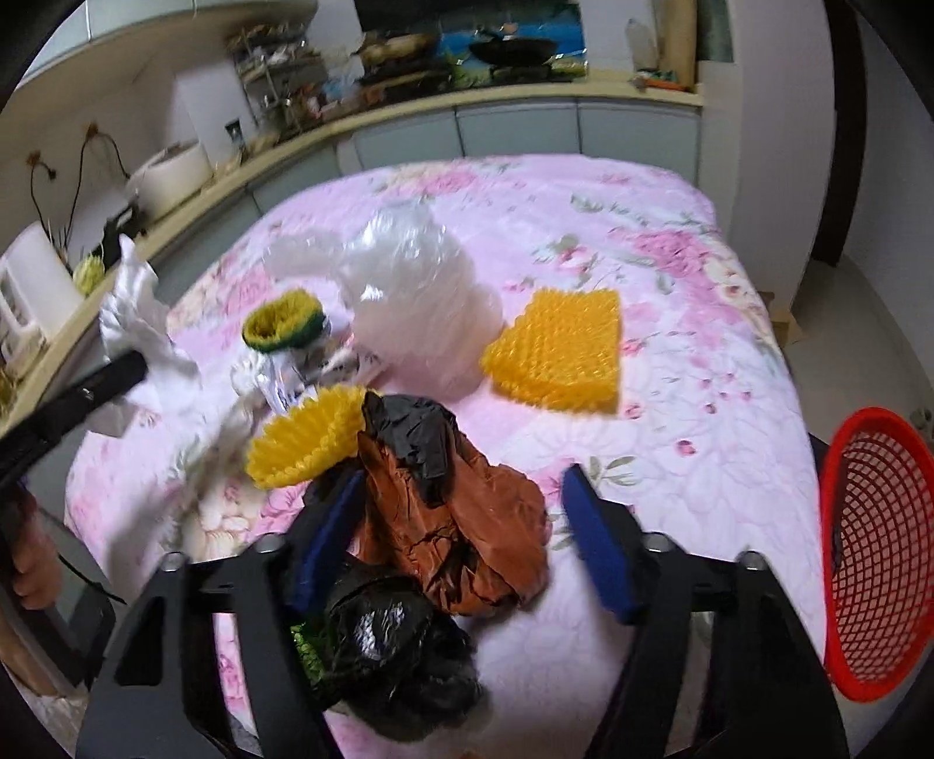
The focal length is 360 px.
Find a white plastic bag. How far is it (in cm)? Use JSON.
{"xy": [407, 280], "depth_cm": 14.1}
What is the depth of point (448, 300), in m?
0.155
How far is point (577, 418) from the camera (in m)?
0.159
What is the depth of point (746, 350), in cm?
16.0
